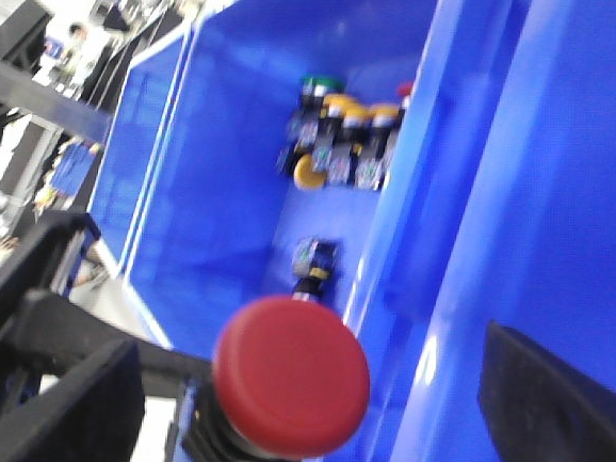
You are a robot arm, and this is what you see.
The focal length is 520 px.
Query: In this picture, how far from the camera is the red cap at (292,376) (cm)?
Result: 12.5 cm
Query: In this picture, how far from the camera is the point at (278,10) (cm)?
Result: 50.8 cm
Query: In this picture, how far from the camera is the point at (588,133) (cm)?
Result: 16.4 cm
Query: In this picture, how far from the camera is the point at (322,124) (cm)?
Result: 54.3 cm
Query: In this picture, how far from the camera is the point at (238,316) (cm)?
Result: 13.4 cm
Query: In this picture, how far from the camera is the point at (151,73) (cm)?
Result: 92.3 cm
